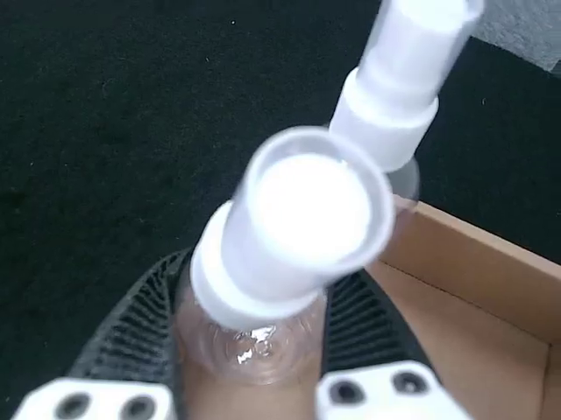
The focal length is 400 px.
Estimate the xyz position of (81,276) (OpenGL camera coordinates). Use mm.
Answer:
(-97, -36, -198)

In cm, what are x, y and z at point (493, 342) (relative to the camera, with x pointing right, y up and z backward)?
(10.7, -6.7, -19.5)

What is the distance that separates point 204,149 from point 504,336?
0.19m

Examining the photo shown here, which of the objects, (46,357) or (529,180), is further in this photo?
(529,180)

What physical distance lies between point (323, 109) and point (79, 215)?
15.7 cm

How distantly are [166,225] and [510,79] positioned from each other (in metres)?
0.25

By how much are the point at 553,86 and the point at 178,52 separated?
0.856 feet

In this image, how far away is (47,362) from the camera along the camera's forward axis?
0.18 metres

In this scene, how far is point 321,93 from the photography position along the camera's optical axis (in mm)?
262

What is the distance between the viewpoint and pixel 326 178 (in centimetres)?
8.1

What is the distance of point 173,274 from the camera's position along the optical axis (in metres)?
0.11

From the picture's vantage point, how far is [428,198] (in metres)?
0.23

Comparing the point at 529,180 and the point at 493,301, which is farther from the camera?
the point at 529,180

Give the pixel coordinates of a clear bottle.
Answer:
(250,346)

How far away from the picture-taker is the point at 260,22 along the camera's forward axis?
28.9cm

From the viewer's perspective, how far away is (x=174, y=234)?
211 mm

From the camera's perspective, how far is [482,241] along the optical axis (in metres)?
0.17

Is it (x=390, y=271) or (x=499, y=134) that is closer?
(x=390, y=271)
